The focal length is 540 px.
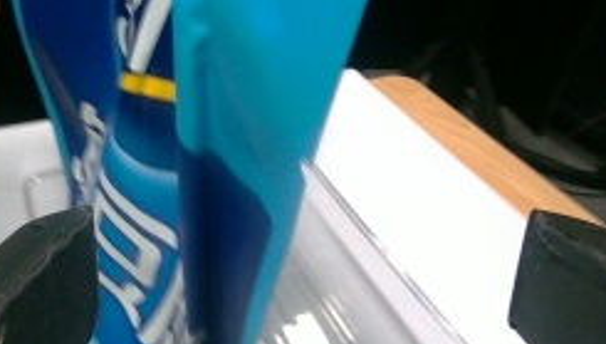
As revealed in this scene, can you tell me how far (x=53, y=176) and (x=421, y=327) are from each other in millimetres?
289

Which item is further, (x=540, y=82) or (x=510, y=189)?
(x=540, y=82)

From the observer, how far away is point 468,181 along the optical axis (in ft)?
1.466

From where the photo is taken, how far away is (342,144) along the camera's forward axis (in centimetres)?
47.4

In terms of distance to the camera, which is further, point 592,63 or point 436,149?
point 592,63

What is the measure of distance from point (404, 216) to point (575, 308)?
1.064 ft

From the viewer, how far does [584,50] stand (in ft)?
4.764

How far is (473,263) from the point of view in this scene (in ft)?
1.223

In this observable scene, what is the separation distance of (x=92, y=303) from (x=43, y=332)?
18 millimetres

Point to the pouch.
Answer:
(201, 167)

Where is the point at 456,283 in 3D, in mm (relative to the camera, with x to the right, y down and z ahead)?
(99, 73, 356)

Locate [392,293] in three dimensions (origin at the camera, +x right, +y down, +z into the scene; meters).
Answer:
(0.056, 0.077, 0.343)

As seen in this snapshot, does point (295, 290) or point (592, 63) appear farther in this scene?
point (592, 63)

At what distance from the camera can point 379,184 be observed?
0.434 meters

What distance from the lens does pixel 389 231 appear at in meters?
0.391

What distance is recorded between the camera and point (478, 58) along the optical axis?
154.9cm

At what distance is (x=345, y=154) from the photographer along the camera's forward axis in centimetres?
46.1

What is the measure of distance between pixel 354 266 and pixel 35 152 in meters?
0.272
